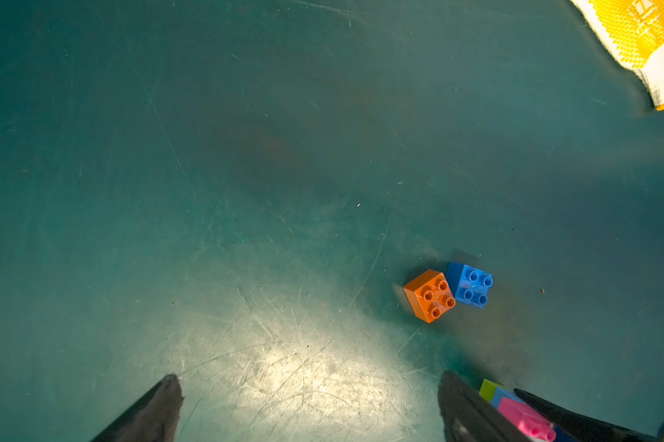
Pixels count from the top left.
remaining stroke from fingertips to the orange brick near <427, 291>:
10.9cm
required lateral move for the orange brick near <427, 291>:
right
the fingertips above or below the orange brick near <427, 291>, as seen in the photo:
below
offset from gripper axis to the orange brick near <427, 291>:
10.0cm right, 5.8cm down
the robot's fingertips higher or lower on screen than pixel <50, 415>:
higher
